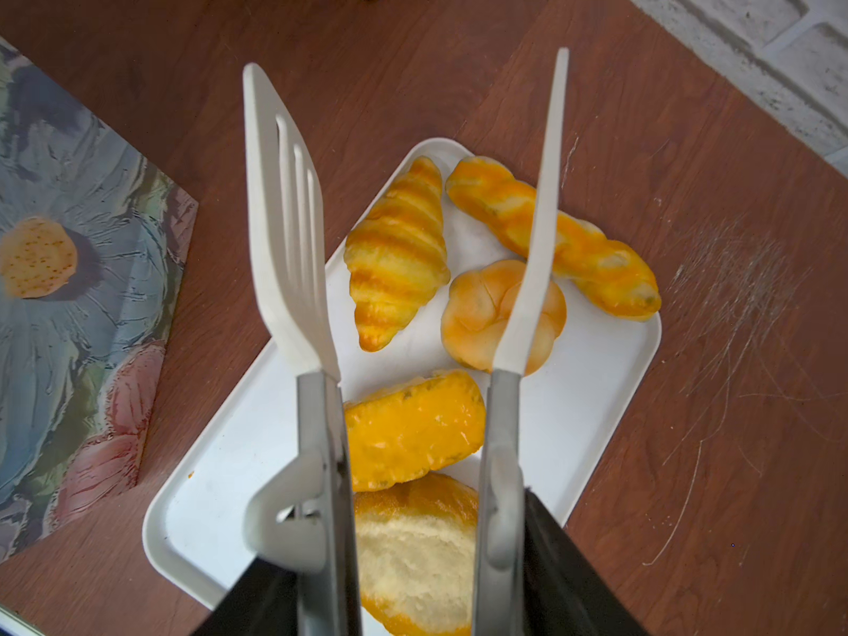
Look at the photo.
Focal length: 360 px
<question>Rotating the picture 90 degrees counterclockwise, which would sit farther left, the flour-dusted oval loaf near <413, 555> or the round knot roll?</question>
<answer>The round knot roll.</answer>
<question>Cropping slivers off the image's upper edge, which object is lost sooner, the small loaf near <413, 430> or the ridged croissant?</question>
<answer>The ridged croissant.</answer>
